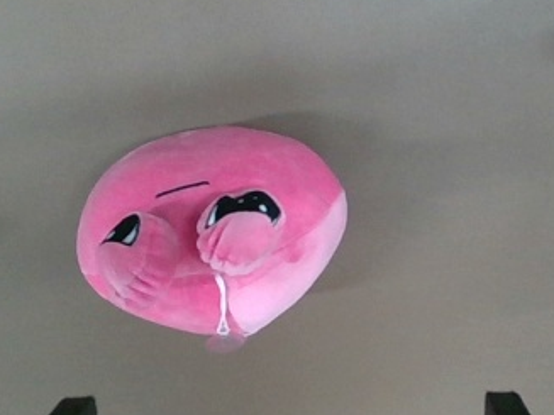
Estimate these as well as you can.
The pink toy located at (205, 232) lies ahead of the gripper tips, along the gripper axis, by 19.7 cm.
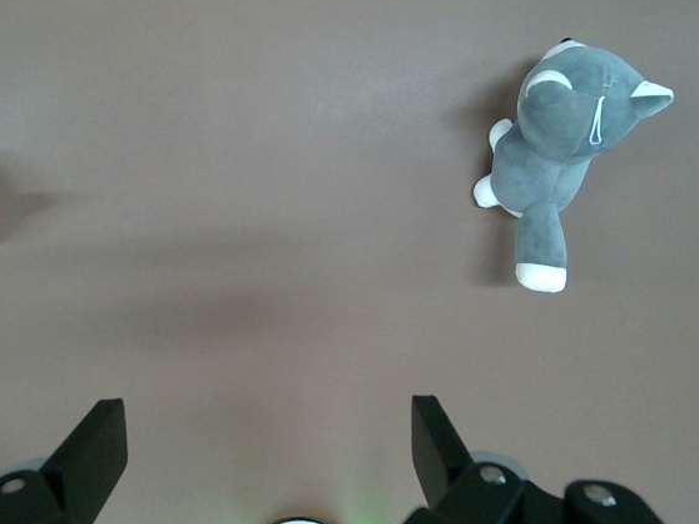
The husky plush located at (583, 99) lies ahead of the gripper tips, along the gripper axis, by 31.5 cm.
